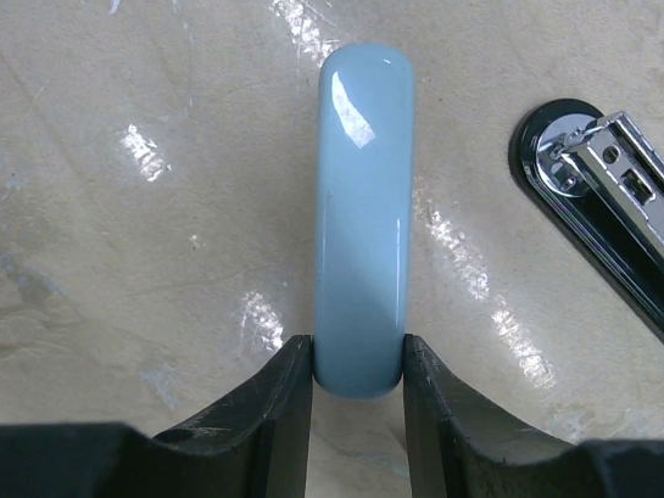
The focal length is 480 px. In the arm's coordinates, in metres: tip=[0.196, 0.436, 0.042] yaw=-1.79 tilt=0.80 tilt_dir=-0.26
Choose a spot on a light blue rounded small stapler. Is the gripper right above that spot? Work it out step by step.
Light blue rounded small stapler: at (366, 85)
Where the gripper would land: (358, 346)
Offset right in the picture ≈ 0.002 m
Offset up in the picture ≈ 0.074 m
Picture right, in the arm's axes = (cos(yaw), sin(yaw)) = (cos(-1.79), sin(-1.79)) = (-0.217, -0.976)
Picture up, in the arm's axes = (-sin(yaw), cos(yaw)) = (0.976, -0.217)
Move = offset right × picture right + offset up × picture up = 0.002 × (-0.217, -0.976) + 0.074 × (0.976, -0.217) = (0.072, -0.018) m
New position = tip + move = (0.196, 0.436) + (0.072, -0.018) = (0.268, 0.418) m
Distance to move = √(0.072² + (-0.018)²) = 0.074 m
Lined up (within 0.02 m)? 0.074 ≥ 0.02, so no
